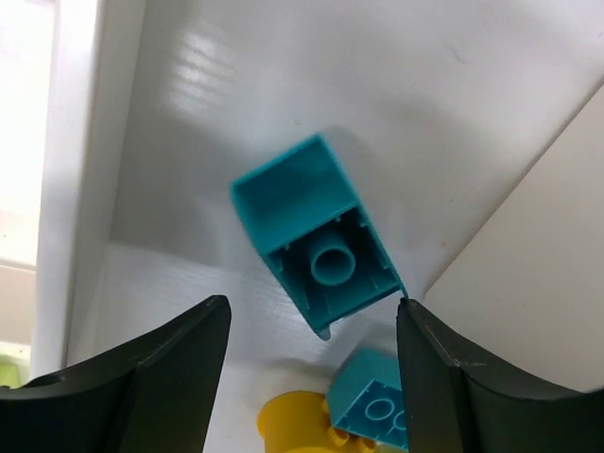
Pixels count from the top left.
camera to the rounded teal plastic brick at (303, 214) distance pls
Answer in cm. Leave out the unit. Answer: 12.5
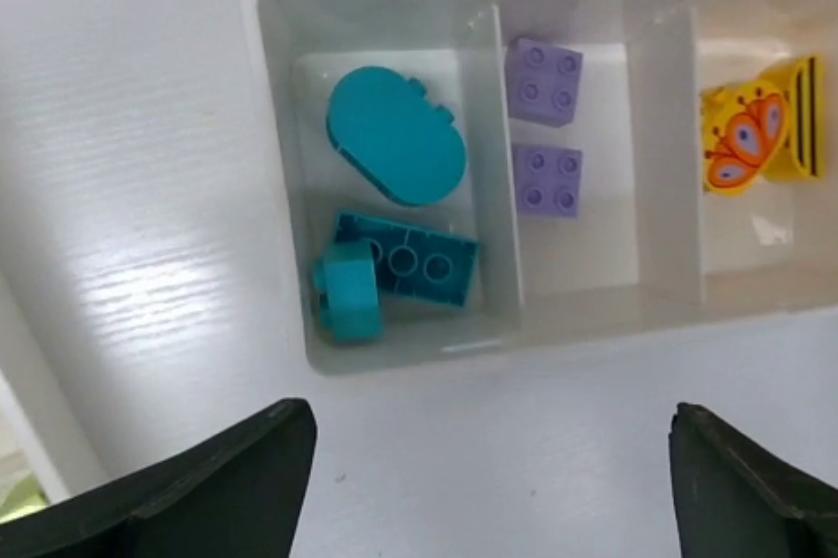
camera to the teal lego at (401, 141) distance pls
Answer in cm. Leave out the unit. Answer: 29.4
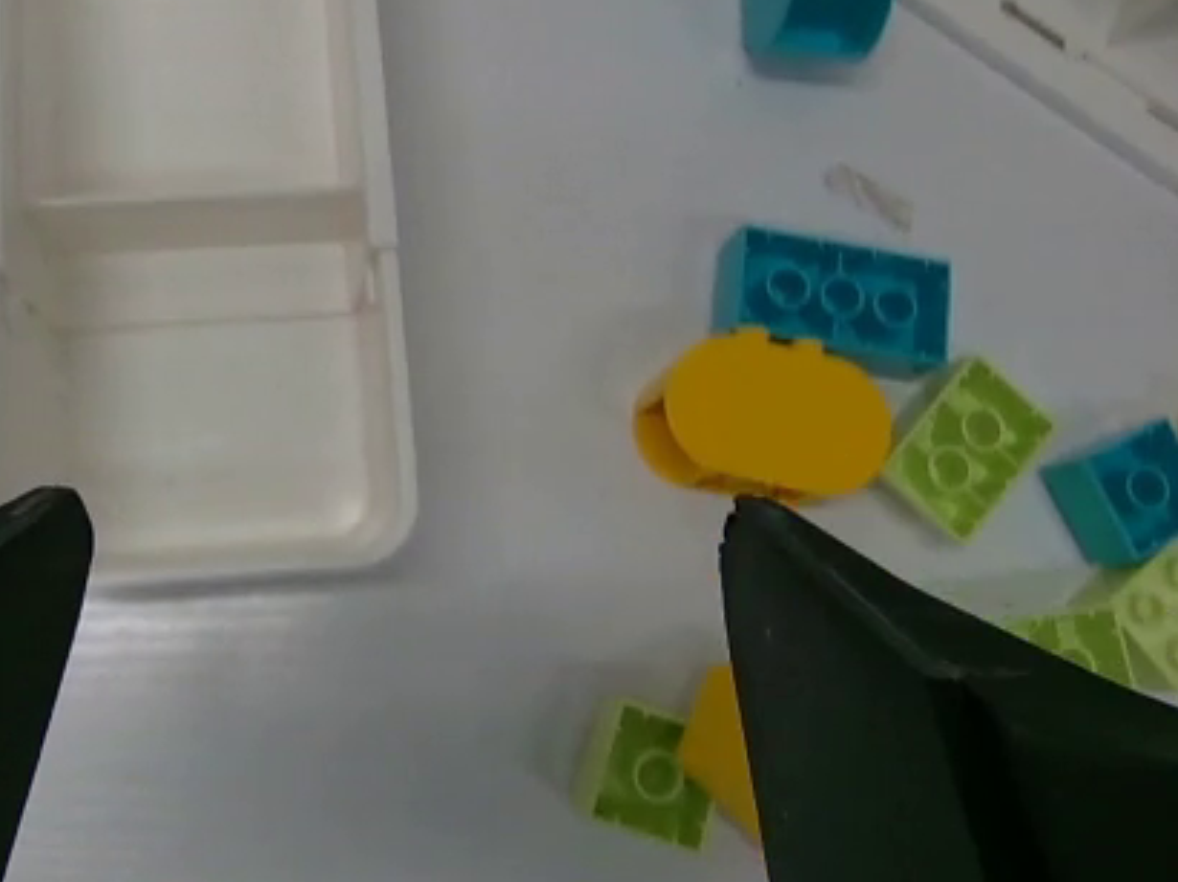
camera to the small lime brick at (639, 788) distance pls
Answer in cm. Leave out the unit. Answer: 28.6
